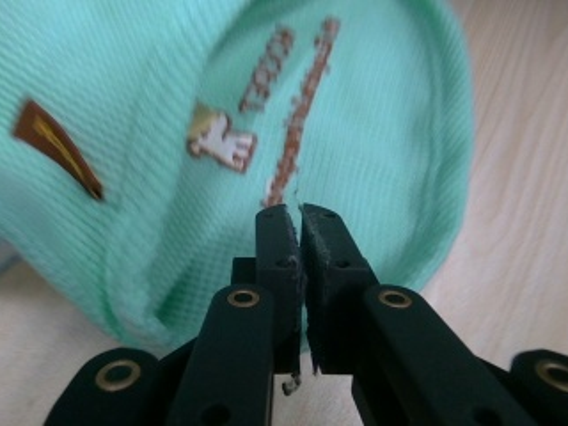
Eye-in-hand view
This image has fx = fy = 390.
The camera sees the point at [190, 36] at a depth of 97 millimeters.
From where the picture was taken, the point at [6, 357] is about 104 millimeters away.
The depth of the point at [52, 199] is 88 millimeters.
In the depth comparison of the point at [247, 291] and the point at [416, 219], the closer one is the point at [247, 291].
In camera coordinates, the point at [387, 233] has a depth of 117 millimeters.
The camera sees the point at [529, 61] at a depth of 179 millimeters.
